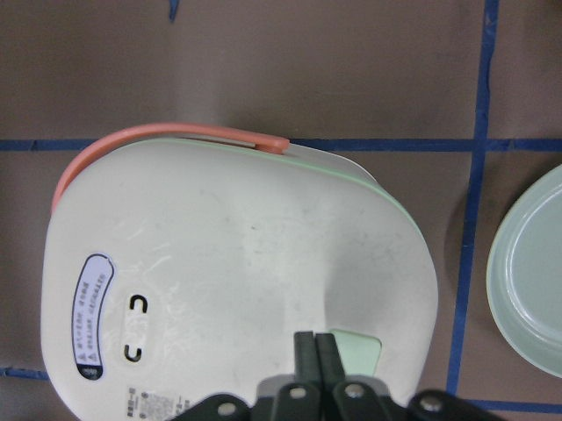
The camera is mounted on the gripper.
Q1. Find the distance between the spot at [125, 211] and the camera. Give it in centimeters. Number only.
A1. 17.1

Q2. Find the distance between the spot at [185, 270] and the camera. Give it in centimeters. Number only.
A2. 17.2

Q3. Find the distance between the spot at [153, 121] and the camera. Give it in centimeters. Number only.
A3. 34.7

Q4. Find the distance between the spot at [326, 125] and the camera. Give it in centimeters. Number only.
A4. 33.3

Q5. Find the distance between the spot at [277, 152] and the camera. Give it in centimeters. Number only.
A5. 19.9

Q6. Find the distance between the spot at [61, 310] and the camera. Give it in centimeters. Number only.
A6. 18.4

